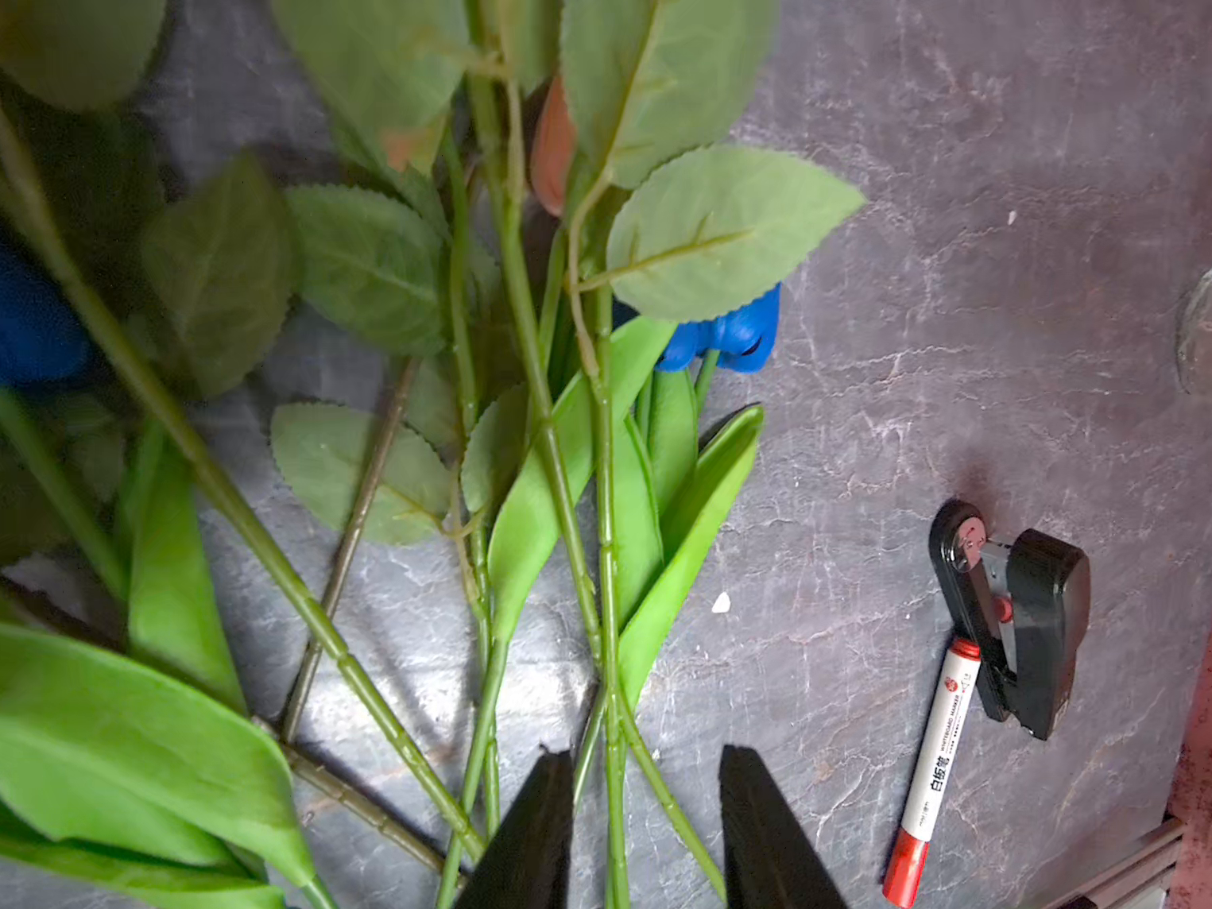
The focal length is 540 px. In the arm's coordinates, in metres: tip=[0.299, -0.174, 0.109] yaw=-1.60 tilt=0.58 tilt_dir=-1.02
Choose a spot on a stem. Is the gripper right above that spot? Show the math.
Stem: pixel (25, 439)
Going straight down, the gripper lands at: (523, 613)
Offset right in the picture ≈ -0.097 m
Offset up in the picture ≈ 0.055 m
Picture right, in the arm's axes = (cos(yaw), sin(yaw)) = (cos(-1.60), sin(-1.60)) = (-0.029, -1.000)
Picture up, in the arm's axes = (-sin(yaw), cos(yaw)) = (1.000, -0.029)
Move = offset right × picture right + offset up × picture up = -0.097 × (-0.029, -1.000) + 0.055 × (1.000, -0.029) = (0.058, 0.095) m
Goal = tip + move = (0.299, -0.174) + (0.058, 0.095) = (0.357, -0.079) m
Distance to move = √(0.058² + 0.095²) = 0.111 m
Lined up (within 0.02 m)? 0.111 ≥ 0.02, so no
